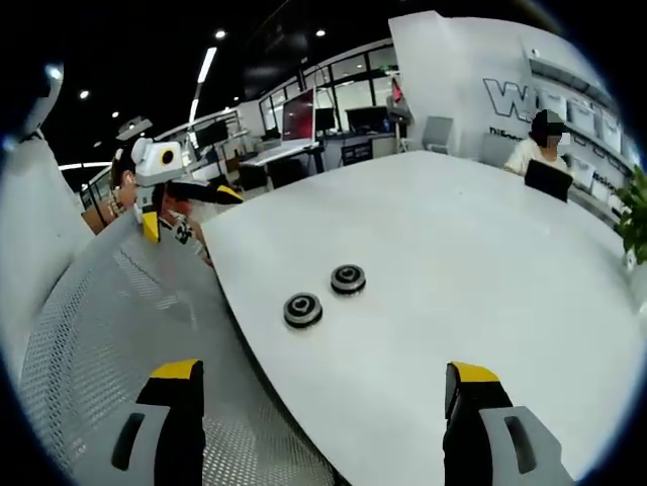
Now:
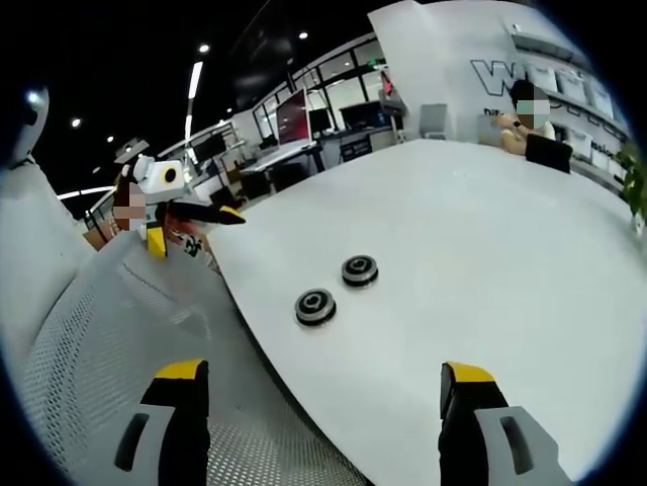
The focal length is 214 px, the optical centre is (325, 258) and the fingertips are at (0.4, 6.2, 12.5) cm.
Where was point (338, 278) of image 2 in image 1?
[326, 285]
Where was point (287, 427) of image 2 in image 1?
[266, 420]
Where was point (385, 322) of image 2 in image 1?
[369, 331]
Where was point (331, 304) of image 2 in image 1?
[318, 309]
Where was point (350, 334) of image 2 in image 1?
[336, 340]
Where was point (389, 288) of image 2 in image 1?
[377, 298]
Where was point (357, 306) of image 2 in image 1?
[344, 313]
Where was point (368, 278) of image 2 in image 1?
[356, 288]
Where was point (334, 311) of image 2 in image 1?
[320, 315]
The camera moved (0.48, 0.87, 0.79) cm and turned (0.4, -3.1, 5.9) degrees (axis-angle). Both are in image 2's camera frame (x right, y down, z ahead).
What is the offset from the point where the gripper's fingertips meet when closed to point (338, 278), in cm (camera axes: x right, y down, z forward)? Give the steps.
Same point in image 1: (326, 285)
Lens distortion: small
With the camera's turn undone = (326, 285) rotated by (-0.4, 3.1, -5.9) degrees = (340, 286)
Shift in y = 286 - 278 = 8 px, too small to triangulate
Depth ~ 26.5 cm
Right of the camera ~ 1.5 cm
Down from the camera ~ 2.6 cm
From the fingertips = (right, down, depth) - fingertips = (1.5, 2.6, 26.5) - (0.4, 6.2, 12.5) = (1.1, -3.6, 14.0) cm
Would the fingertips close on that exact spot? no
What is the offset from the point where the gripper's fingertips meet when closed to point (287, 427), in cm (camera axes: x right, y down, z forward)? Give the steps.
Same point in image 1: (266, 420)
Lens distortion: too large to triangulate
Depth ~ 13.7 cm
Right of the camera ~ -3.2 cm
Down from the camera ~ 14.3 cm
From the fingertips = (right, down, depth) - fingertips = (-3.2, 14.3, 13.7) - (0.4, 6.2, 12.5) = (-3.6, 8.1, 1.2) cm
Would the fingertips close on that exact spot? no
